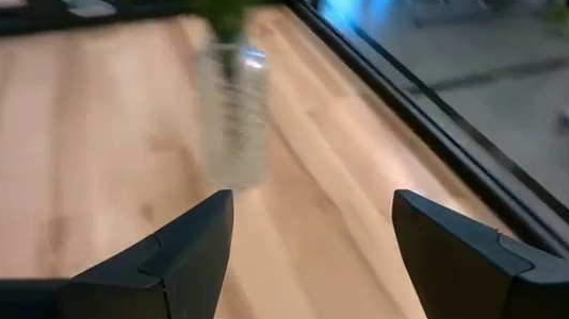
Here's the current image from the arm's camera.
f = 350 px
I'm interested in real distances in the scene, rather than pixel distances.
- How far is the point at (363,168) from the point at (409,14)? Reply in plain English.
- Looks like 271.3cm.
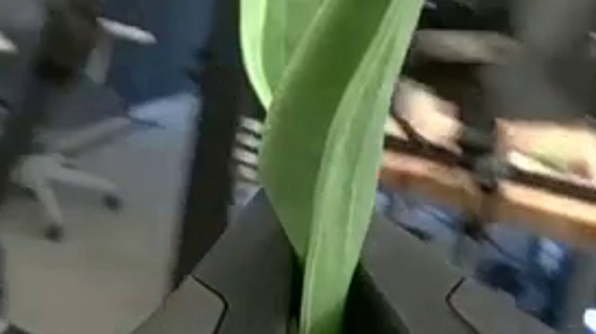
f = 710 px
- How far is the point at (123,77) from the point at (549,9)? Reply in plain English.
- Looks like 332.3cm.
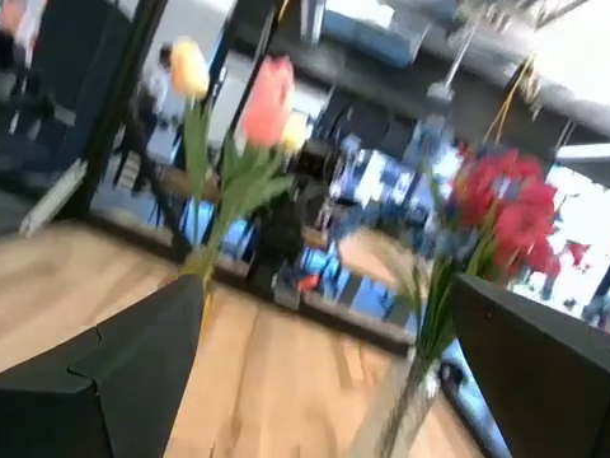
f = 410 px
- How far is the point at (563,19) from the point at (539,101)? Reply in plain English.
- Looks like 105.7cm.
